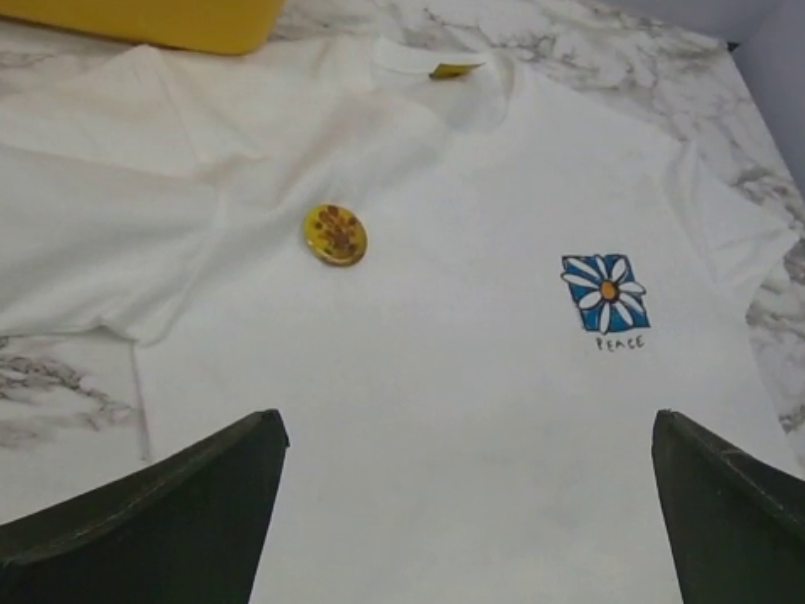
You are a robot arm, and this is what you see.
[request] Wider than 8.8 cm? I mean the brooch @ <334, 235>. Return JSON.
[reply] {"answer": false}
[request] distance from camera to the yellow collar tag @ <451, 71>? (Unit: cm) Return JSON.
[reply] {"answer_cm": 55.6}
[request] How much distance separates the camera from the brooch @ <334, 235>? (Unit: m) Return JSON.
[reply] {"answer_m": 0.431}
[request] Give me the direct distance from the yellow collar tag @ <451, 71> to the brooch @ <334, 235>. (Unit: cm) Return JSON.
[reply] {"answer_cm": 21.4}
